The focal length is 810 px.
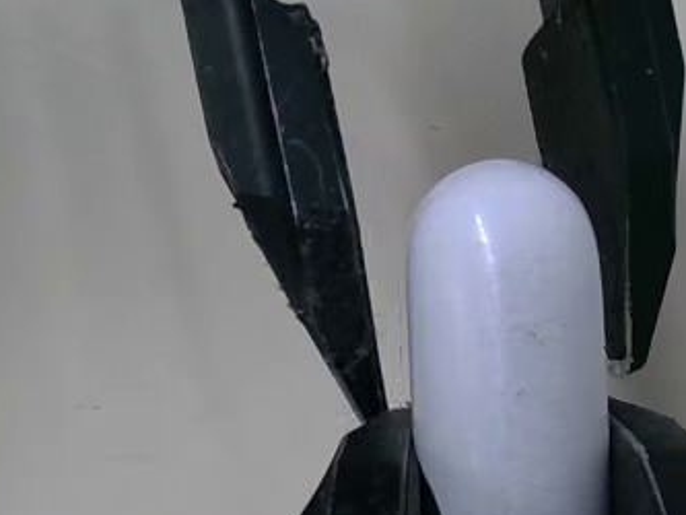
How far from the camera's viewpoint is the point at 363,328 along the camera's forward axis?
10.0 centimetres

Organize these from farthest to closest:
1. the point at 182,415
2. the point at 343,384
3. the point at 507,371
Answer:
the point at 182,415
the point at 343,384
the point at 507,371

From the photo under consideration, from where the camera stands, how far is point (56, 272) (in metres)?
0.241

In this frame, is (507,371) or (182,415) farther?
(182,415)

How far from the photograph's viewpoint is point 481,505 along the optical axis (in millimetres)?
73

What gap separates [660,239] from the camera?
4.00 inches

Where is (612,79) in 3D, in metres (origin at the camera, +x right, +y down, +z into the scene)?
(0.036, -0.024, 0.107)

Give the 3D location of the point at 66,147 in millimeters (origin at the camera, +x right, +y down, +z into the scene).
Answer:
(-83, -33, 259)

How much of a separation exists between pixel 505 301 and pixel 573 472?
0.018 meters

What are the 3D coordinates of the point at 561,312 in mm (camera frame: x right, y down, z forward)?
(21, 5, 77)

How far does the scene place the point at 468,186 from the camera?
0.083 m

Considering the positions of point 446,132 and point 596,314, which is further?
point 446,132

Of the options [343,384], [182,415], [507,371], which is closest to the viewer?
[507,371]

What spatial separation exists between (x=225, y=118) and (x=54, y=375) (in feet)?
0.485

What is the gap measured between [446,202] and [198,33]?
4.1cm

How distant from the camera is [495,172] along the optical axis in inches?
3.31

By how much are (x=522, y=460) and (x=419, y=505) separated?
11 millimetres

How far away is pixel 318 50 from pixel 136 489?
14.3cm

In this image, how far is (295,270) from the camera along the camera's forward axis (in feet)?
0.325

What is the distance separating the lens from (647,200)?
0.335ft

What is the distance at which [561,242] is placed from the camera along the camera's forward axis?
0.261 feet

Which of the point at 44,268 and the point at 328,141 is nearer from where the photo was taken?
the point at 328,141

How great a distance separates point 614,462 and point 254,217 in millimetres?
51
